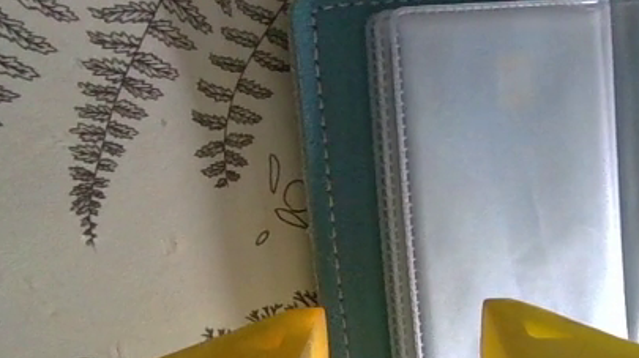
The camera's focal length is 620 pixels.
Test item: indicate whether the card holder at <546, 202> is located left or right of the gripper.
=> Horizontally, the card holder at <546, 202> is offset from the gripper to the right.
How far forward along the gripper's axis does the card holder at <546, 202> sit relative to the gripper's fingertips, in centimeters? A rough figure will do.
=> The approach-axis offset between the TCP and the card holder at <546, 202> is 4 cm.
